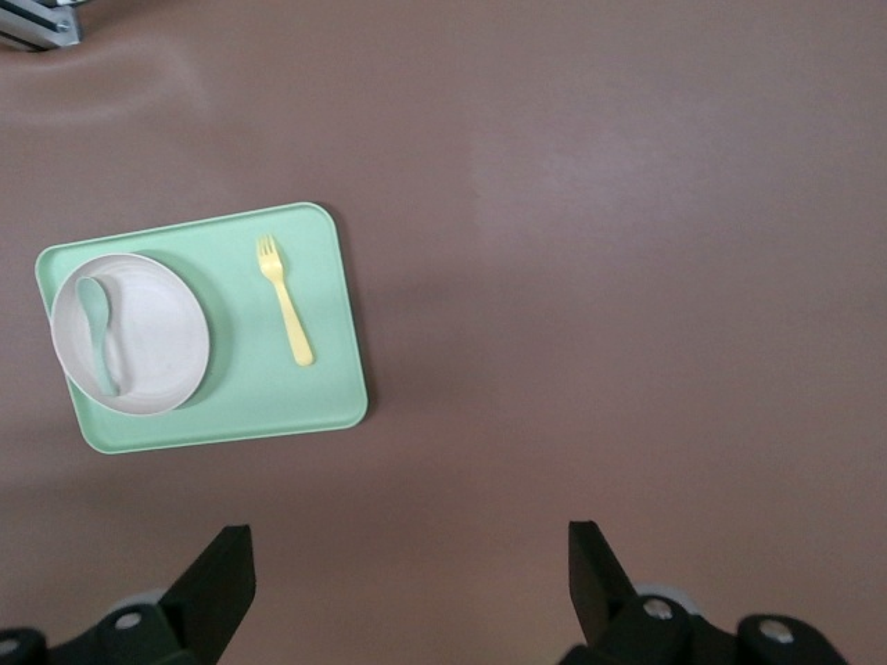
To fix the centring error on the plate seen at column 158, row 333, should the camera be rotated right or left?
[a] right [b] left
[b]
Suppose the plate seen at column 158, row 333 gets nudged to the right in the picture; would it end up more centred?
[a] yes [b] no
[a]
